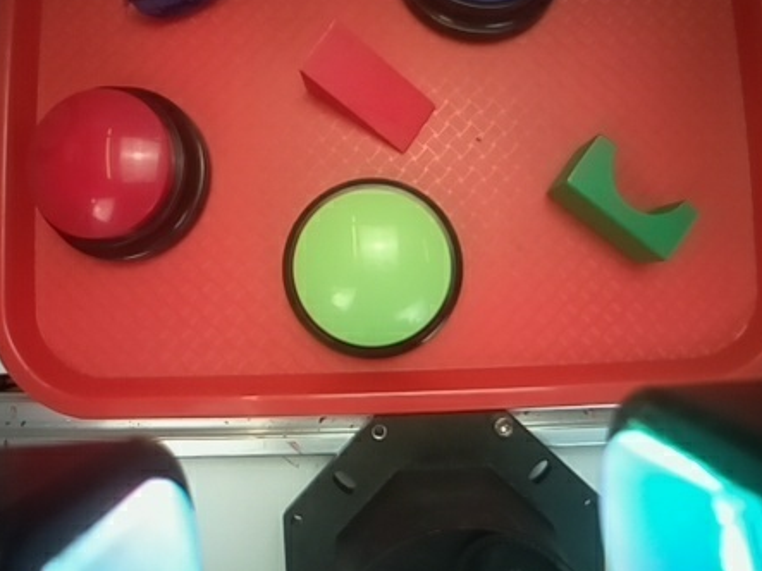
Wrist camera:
**Question:** width of the red wedge at pixel x=370, y=85?
**Answer:** Approximately 32 millimeters.

**Question:** What length does the red wedge at pixel x=370, y=85 have?
**Answer:** Approximately 63 millimeters.

**Question:** To grasp the green button at pixel x=374, y=267, what opening width is needed?
**Answer:** Approximately 80 millimeters.

**Question:** Give me the depth of the red tray at pixel x=742, y=110.
**Answer:** Approximately 298 millimeters.

**Question:** How far would I have to move to get from the red tray at pixel x=742, y=110 to the red wedge at pixel x=370, y=85 in a straight line?
**Answer:** Approximately 201 millimeters.

